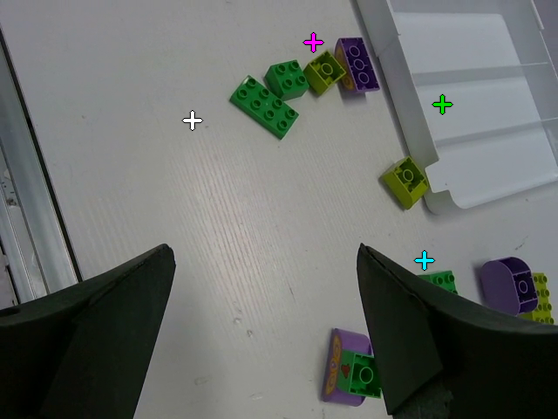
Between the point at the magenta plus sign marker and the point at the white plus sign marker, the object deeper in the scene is the point at the magenta plus sign marker.
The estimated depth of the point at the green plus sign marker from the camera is 43 centimetres.
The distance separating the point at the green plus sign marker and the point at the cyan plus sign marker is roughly 20 centimetres.
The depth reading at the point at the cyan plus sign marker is 38 centimetres.
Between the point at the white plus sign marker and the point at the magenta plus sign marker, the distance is 17 centimetres.
